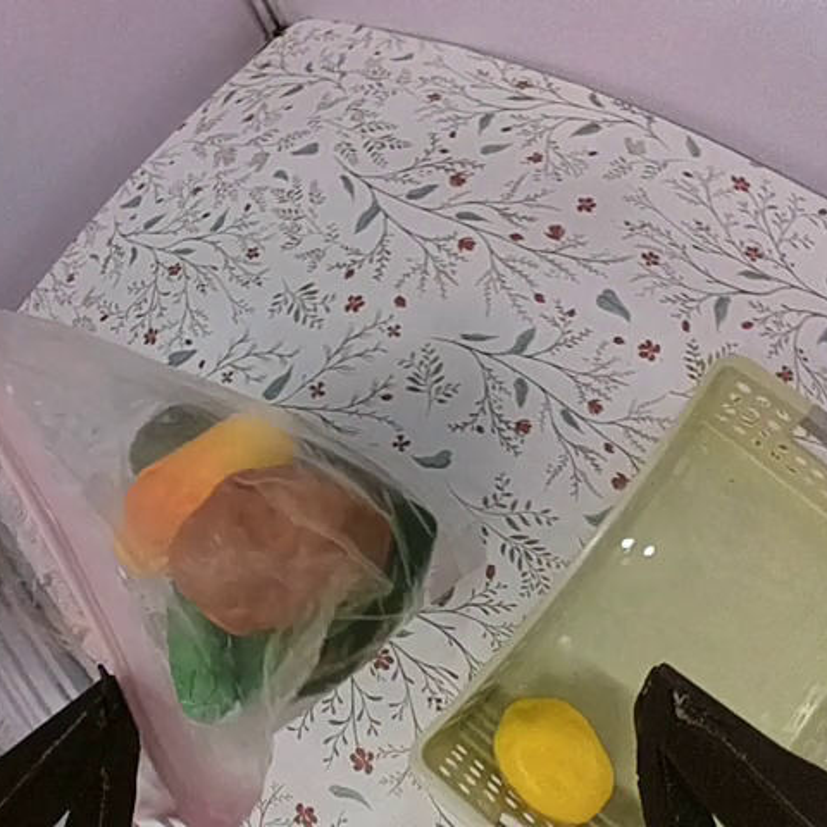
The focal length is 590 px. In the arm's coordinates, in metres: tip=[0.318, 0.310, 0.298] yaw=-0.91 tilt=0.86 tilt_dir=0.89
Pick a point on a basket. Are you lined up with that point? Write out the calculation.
Basket: at (738, 569)
Spot straight below the gripper: (491, 659)
Error right in the image ≈ 0.160 m
Error up in the image ≈ 0.035 m
Image right, in the arm's axes = (cos(yaw), sin(yaw)) = (cos(-0.91), sin(-0.91)) = (0.614, -0.790)
Image up, in the arm's axes = (-sin(yaw), cos(yaw)) = (0.790, 0.614)
Move = error right × image right + error up × image up = 0.160 × (0.614, -0.790) + 0.035 × (0.790, 0.614) = (0.126, -0.105) m
New position = tip + move = (0.318, 0.310) + (0.126, -0.105) = (0.444, 0.205) m
Distance to move = √(0.126² + (-0.105)²) = 0.164 m
Lined up (within 0.02 m)? 0.164 ≥ 0.02, so no
